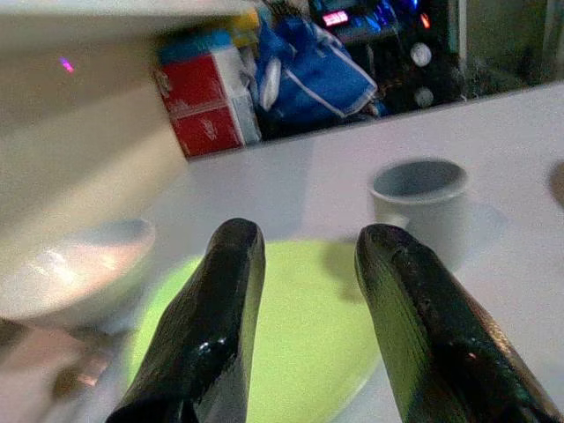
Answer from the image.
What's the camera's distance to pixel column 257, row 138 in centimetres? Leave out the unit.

83.7

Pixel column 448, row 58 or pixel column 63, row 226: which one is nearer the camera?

pixel column 63, row 226

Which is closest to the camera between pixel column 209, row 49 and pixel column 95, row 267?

pixel column 95, row 267

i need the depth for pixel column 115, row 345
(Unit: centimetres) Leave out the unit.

31.0

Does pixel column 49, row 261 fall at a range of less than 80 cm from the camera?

yes

